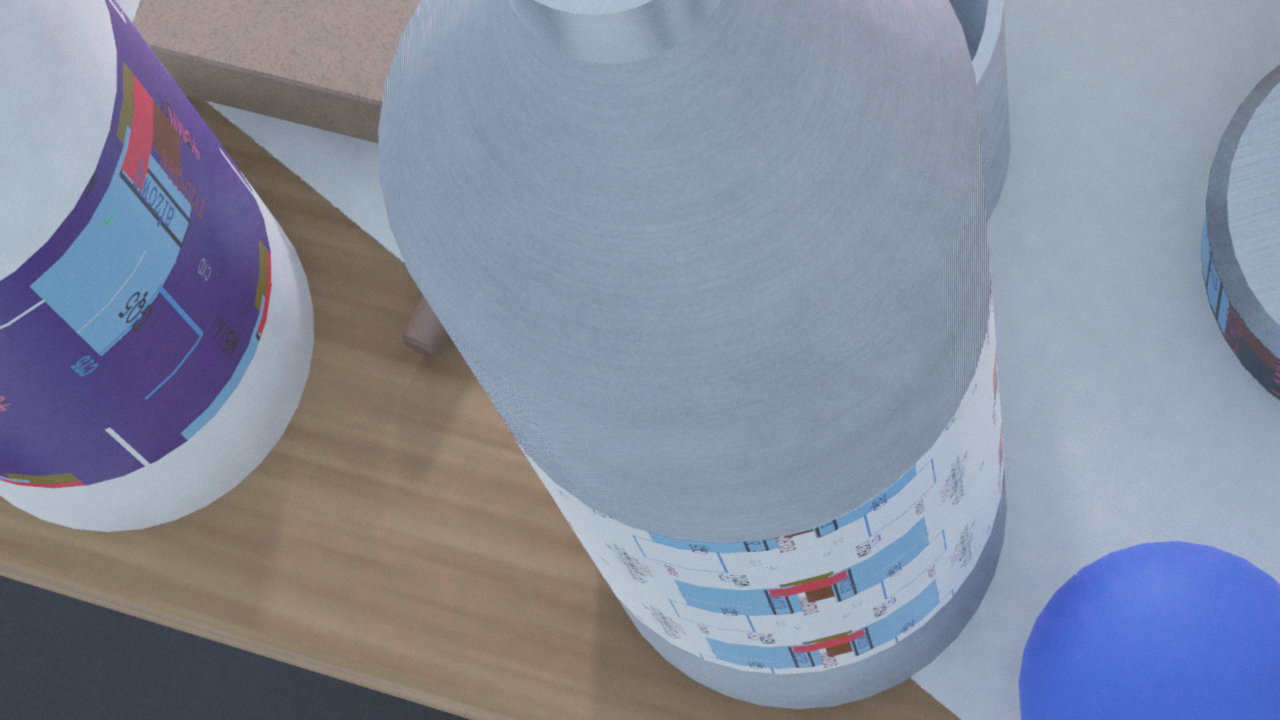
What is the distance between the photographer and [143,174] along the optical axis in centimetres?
57.8

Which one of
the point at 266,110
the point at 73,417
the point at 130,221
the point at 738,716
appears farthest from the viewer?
the point at 266,110

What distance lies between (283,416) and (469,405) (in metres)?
0.04

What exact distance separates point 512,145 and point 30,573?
31.9 centimetres

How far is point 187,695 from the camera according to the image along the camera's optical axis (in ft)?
4.77

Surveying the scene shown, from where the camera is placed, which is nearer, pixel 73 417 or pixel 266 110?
pixel 73 417

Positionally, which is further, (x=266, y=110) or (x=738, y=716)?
(x=266, y=110)

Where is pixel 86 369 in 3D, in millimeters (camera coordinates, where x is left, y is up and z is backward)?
(106, -2, -603)

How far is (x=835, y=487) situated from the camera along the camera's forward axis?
1.644 feet

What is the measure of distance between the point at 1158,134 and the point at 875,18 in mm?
272

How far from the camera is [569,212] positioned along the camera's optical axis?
1.381 feet

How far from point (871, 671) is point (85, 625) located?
88.4 centimetres

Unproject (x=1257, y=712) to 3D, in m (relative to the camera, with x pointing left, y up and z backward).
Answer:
(-0.117, -0.067, -0.599)

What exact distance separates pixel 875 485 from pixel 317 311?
0.745 feet

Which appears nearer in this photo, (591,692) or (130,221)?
(130,221)

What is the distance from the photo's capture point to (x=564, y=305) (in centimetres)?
43.4

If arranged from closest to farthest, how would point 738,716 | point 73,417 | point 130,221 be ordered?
point 130,221 < point 73,417 < point 738,716

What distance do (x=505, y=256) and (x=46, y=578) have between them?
30.0cm

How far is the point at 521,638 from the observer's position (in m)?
0.68

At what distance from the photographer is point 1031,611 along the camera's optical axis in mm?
667

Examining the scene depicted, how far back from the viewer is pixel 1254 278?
64.5 cm

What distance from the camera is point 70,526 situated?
70.0 cm

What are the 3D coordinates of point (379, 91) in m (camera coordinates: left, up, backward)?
(0.057, 0.058, -0.687)
